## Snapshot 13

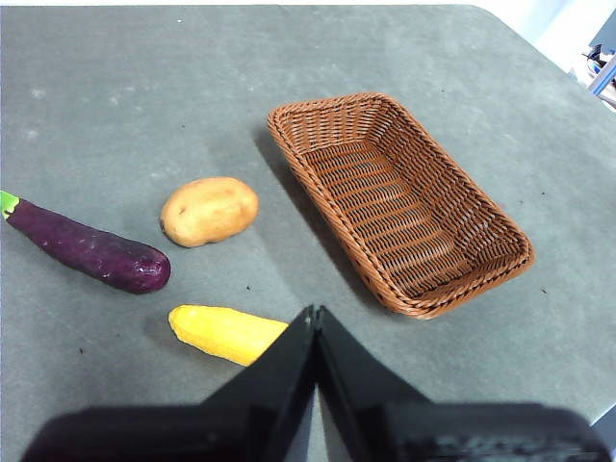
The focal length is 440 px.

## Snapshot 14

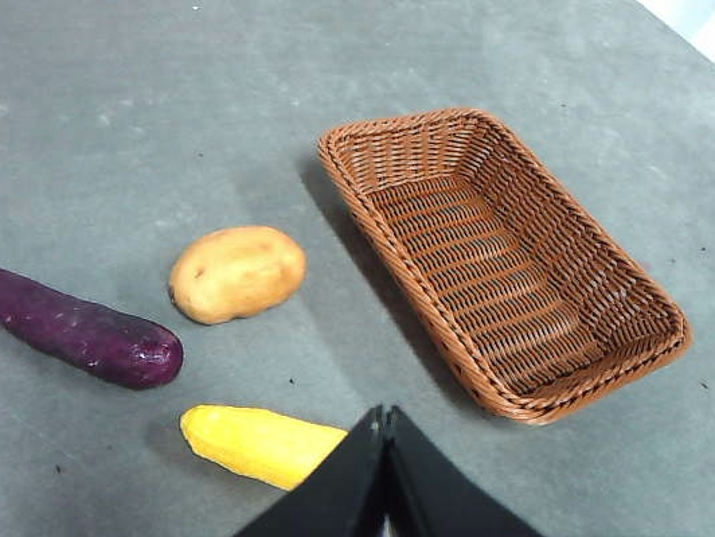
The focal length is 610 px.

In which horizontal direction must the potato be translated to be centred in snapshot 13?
right
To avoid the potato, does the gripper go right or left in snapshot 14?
right
